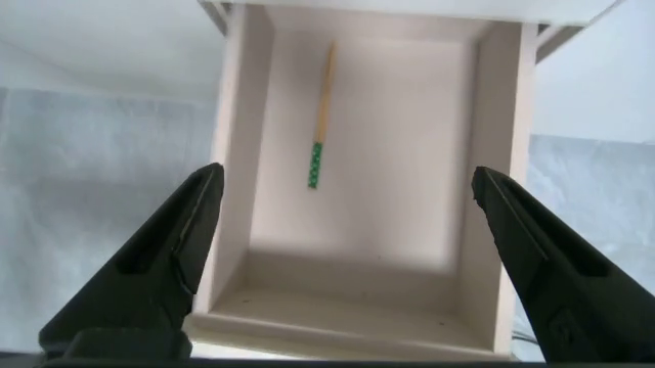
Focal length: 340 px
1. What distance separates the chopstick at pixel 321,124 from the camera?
approximately 51.9 cm
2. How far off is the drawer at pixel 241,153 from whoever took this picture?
approximately 45.8 cm
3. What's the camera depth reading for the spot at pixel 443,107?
approximately 48.5 cm
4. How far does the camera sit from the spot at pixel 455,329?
approximately 41.2 cm
